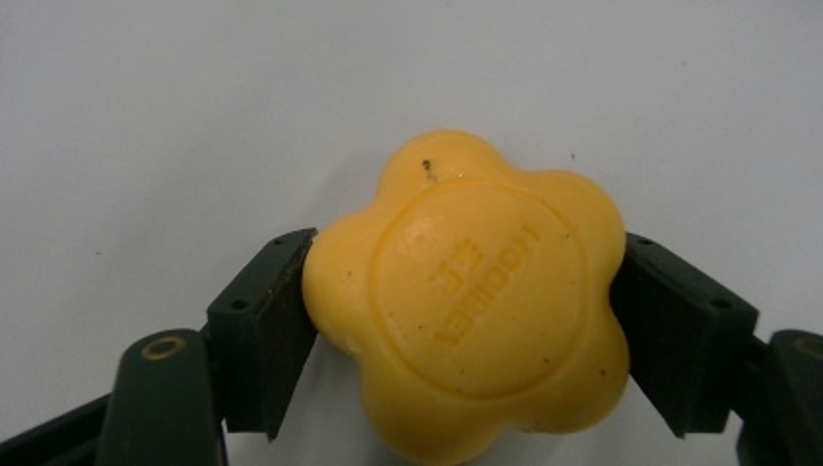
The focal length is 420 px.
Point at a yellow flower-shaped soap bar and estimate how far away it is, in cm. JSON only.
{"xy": [459, 276], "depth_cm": 6.8}
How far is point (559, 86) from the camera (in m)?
0.121
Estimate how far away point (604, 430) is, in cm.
10.3
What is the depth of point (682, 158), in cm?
11.6
